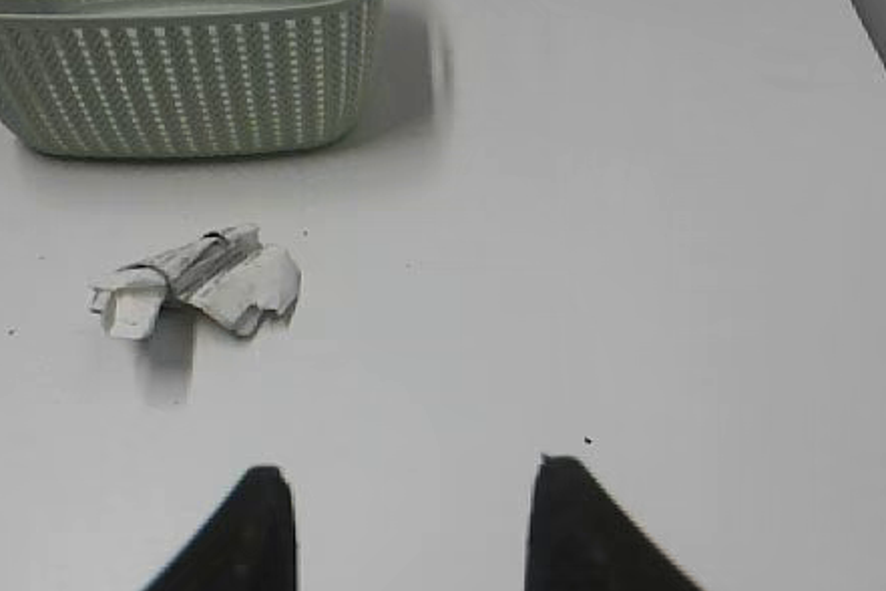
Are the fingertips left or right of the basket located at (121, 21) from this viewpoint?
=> Right
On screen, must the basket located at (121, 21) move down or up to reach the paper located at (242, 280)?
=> Down
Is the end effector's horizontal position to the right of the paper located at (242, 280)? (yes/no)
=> Yes
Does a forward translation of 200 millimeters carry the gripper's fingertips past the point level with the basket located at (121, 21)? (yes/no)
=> No
